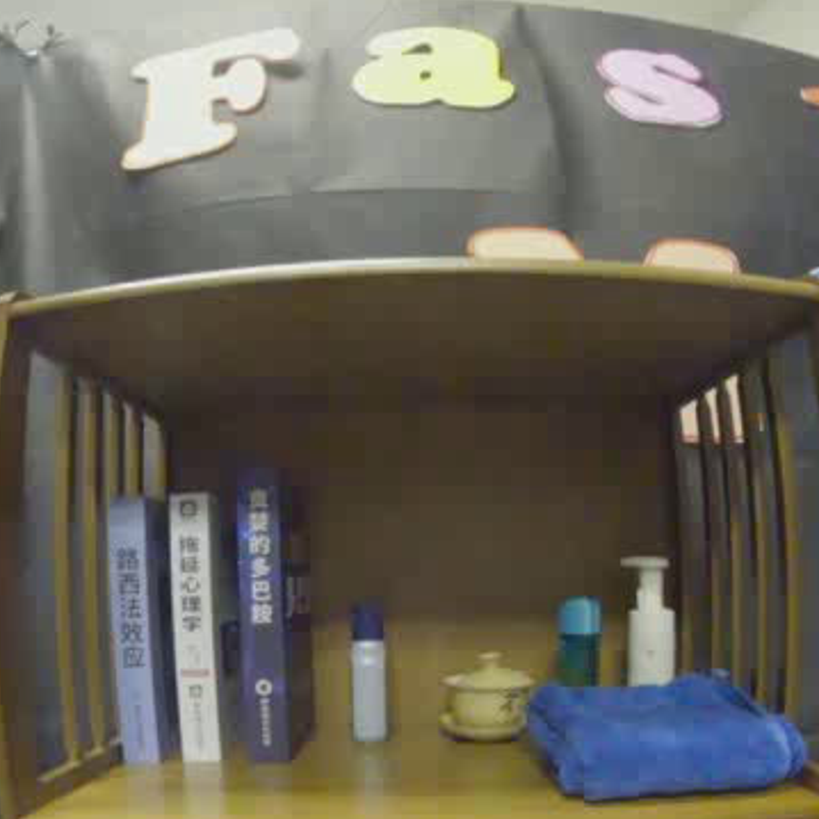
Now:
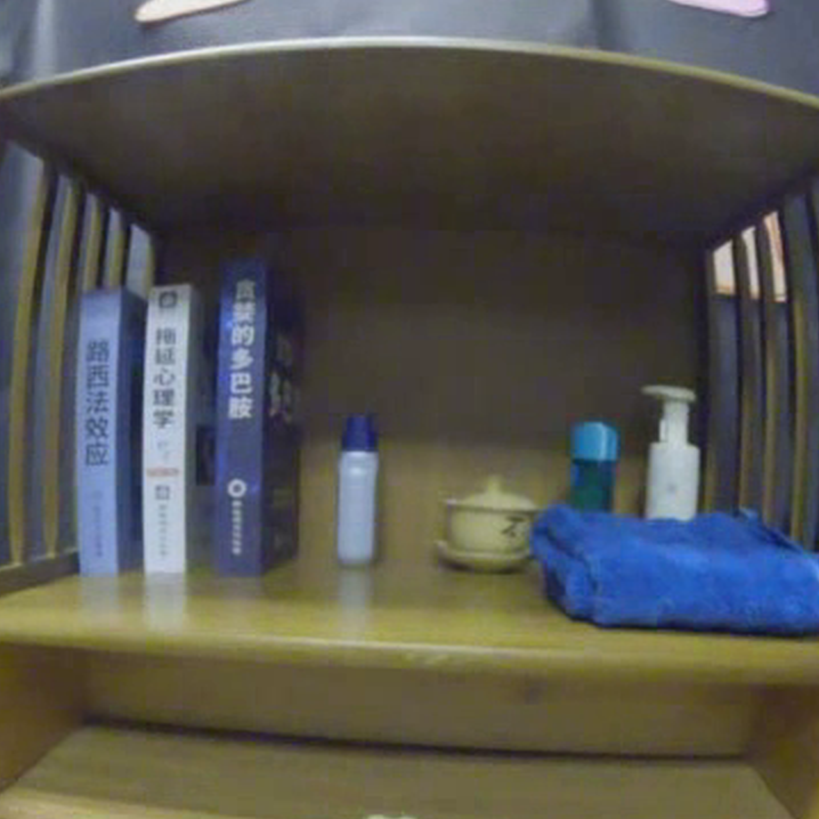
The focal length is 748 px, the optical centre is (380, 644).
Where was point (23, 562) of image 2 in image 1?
[78, 760]
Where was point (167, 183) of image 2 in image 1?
[174, 377]
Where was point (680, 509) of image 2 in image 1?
[659, 673]
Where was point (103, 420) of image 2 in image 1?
[137, 625]
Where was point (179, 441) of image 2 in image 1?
[207, 644]
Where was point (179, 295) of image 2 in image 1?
[197, 503]
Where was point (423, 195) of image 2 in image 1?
[409, 384]
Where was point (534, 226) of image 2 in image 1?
[512, 403]
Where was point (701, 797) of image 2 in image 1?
out of view
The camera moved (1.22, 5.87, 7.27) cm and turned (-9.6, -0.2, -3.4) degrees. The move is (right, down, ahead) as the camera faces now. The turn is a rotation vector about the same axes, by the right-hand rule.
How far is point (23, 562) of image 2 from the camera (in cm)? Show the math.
Match in image 1: (78, 760)
Lens distortion: too large to triangulate
Depth ≈ 46.0 cm
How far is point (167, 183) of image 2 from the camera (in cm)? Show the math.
Match in image 1: (174, 377)
Lens distortion: too large to triangulate
Depth ≈ 48.2 cm
